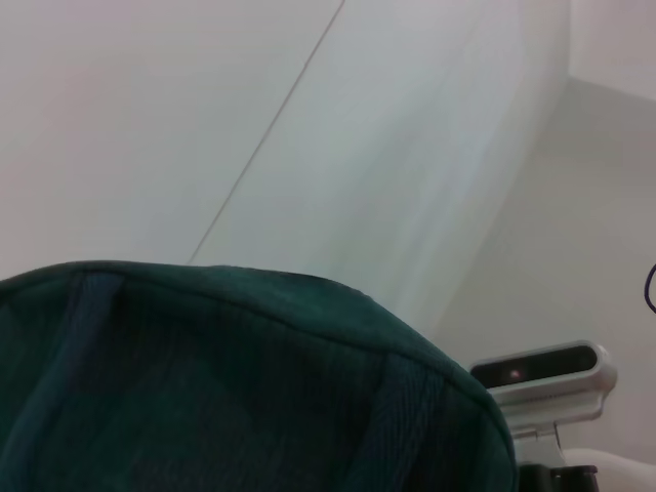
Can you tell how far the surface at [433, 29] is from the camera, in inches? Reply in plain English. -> From the viewpoint of this photo, the surface at [433, 29] is 36.3 in away.
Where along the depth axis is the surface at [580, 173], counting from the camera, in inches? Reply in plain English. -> In this image, the depth of the surface at [580, 173] is roughly 67.6 in.
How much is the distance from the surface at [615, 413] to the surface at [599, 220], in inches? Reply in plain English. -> Straight-line distance, the surface at [615, 413] to the surface at [599, 220]: 19.5 in.
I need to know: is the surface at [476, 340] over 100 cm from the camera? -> yes
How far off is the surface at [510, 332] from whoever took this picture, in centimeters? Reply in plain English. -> The surface at [510, 332] lies at roughly 164.9 cm from the camera.
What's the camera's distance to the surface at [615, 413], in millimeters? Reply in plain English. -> The surface at [615, 413] appears at a camera distance of 1531 mm.
